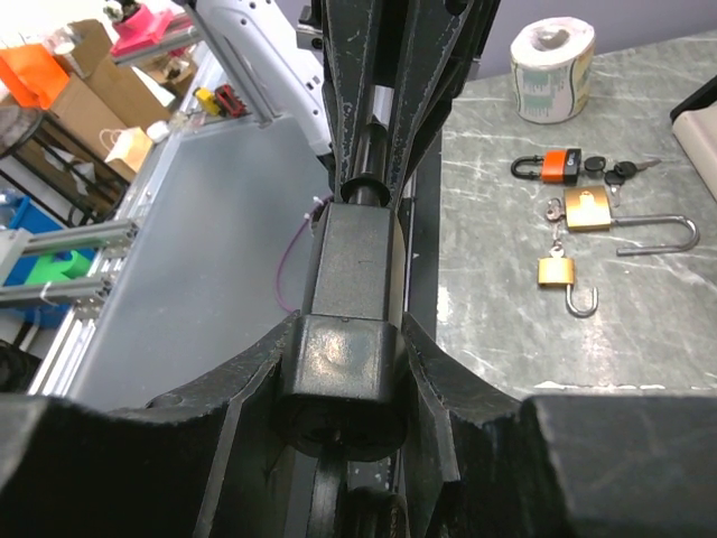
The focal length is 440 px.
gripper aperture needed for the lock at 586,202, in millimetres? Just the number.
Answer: 48
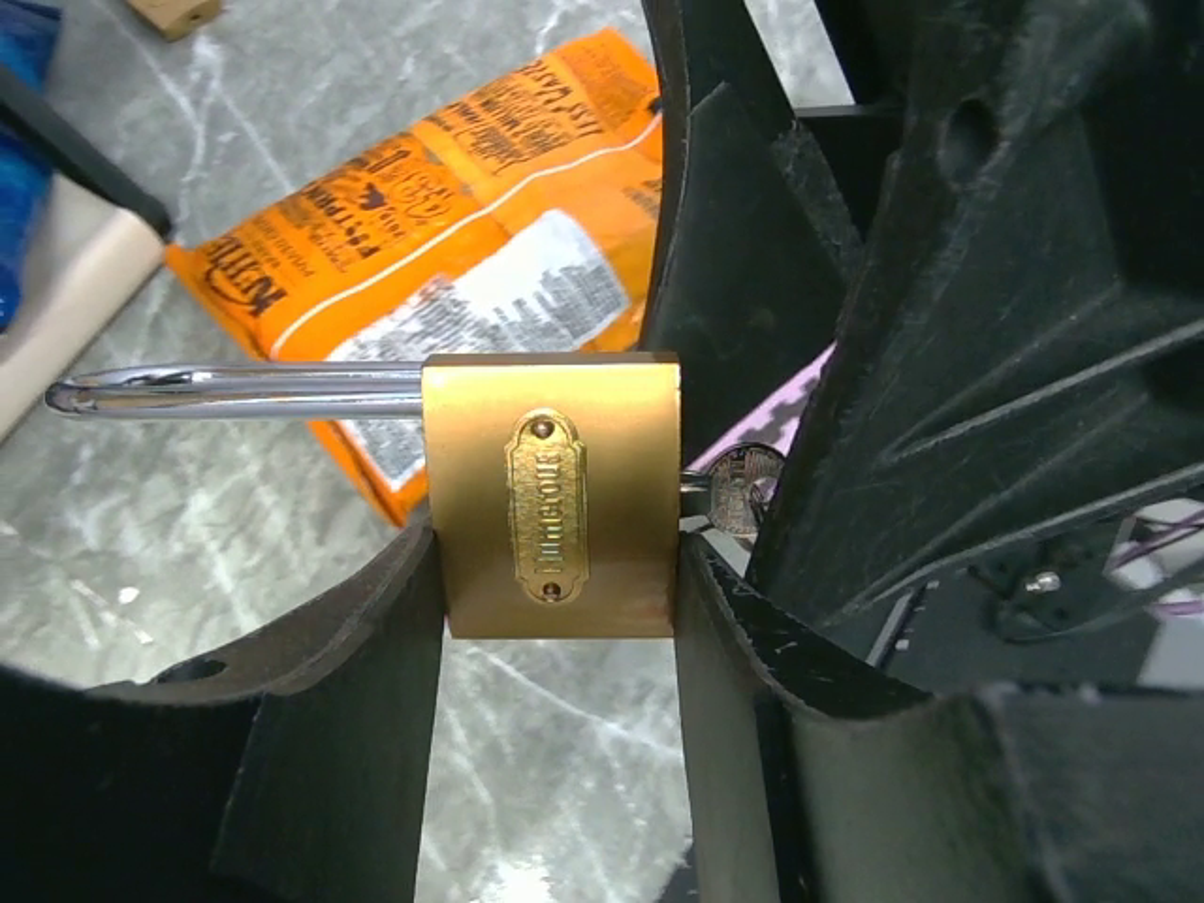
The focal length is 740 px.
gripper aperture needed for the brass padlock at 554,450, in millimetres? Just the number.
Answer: 44
